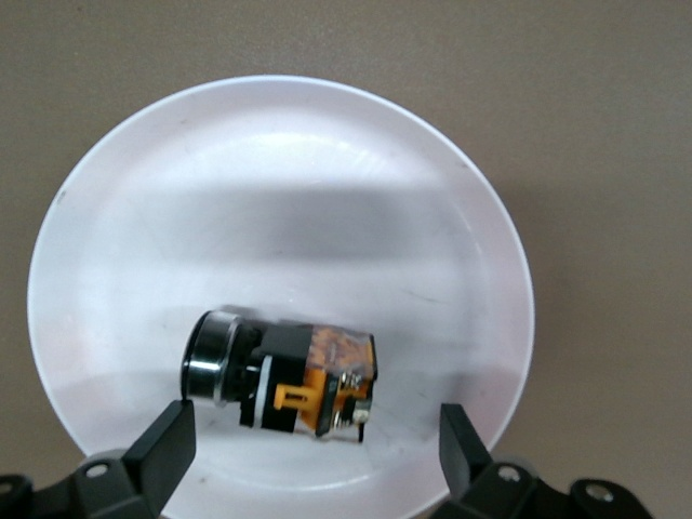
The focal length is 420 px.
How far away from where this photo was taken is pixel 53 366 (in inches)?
6.21

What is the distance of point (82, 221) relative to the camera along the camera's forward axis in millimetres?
150

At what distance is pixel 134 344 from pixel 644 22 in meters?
0.230

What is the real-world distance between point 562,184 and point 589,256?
0.032m

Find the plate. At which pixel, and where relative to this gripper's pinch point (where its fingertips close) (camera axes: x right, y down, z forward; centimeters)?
[281, 217], offset (-1.5, -7.7, -0.2)

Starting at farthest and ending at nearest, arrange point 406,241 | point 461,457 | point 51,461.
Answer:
point 51,461 → point 406,241 → point 461,457

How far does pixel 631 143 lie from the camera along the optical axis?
158mm

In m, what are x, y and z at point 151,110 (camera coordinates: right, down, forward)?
(-0.063, -0.048, 0.133)

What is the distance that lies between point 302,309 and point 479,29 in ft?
0.406

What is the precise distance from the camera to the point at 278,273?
0.167m

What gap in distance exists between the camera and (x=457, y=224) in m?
0.160

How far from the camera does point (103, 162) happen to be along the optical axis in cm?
14.1

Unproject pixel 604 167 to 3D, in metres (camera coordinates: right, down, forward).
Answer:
(0.099, -0.036, 0.160)

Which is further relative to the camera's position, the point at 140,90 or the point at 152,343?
the point at 152,343

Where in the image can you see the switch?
(292, 374)

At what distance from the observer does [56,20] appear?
0.477ft

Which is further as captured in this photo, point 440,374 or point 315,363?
point 440,374

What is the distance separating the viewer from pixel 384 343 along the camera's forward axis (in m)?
0.175

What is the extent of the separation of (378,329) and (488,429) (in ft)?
0.193
